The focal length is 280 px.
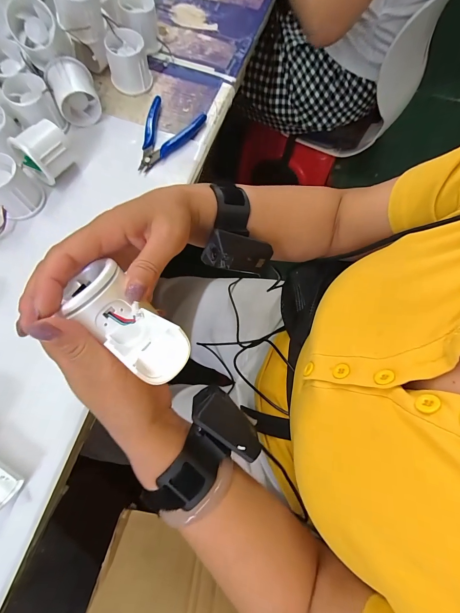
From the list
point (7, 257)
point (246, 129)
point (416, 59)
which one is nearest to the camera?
point (7, 257)

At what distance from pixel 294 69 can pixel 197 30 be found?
0.827 ft

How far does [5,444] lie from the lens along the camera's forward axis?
27.6 centimetres

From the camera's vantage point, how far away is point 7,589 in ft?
0.806

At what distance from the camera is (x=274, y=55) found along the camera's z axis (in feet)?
2.050

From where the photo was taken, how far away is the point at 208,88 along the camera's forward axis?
0.437m

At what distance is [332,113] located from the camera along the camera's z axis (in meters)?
0.676

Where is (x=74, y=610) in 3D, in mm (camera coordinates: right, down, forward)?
(-321, 633, 566)

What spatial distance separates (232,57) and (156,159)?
0.231 meters

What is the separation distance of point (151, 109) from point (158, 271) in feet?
1.077

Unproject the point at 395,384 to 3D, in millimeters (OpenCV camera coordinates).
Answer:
(107, 51, 181)

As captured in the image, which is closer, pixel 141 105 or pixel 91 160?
pixel 91 160

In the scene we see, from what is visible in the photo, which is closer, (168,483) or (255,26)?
(168,483)

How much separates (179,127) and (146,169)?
0.299 feet

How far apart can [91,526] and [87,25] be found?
917 millimetres

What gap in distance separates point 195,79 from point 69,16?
16.8cm

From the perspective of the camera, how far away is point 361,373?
7.97 inches

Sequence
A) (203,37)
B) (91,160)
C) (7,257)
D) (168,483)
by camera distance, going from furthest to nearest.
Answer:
(203,37) → (91,160) → (7,257) → (168,483)

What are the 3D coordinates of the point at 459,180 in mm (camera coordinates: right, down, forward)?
(161, -87, 202)

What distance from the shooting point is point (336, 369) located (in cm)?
21.6

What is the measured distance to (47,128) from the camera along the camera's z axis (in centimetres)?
33.8

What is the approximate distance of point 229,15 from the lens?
502 mm
